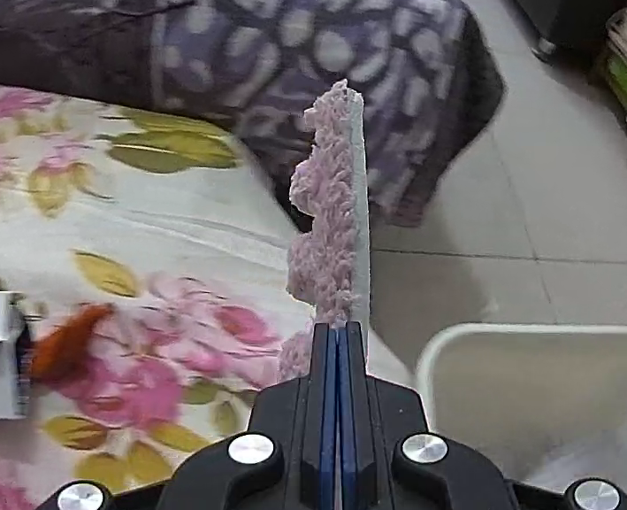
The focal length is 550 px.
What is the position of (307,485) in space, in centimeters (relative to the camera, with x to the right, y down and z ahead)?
(-0.1, 3.6, 8.0)

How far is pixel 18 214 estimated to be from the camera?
33.6 centimetres

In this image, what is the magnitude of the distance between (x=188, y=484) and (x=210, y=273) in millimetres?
284

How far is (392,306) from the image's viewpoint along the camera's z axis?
2.187 ft

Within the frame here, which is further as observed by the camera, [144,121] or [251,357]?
[144,121]

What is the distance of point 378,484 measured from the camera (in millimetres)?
79

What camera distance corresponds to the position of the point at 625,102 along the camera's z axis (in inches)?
38.60

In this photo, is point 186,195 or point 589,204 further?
point 589,204

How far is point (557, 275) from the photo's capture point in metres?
0.74

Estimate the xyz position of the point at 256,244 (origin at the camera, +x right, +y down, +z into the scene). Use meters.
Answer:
(-0.040, -0.007, 0.385)

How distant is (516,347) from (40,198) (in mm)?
347

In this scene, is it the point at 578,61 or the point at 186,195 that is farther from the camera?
the point at 578,61

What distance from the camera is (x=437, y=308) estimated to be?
0.68 meters

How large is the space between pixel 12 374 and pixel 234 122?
0.31m

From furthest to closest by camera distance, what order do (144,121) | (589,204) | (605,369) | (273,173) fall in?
(589,204), (273,173), (144,121), (605,369)

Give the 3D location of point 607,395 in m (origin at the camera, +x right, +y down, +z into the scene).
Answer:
(0.241, 0.121, 0.395)

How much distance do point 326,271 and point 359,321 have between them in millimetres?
17

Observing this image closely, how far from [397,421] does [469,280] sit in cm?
64.7

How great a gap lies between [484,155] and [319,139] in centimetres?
79.0

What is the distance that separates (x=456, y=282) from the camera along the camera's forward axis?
2.317ft

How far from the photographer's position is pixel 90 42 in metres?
0.42

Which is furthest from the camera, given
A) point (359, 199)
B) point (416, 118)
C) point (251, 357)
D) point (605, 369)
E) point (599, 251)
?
point (599, 251)

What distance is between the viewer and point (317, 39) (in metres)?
0.44
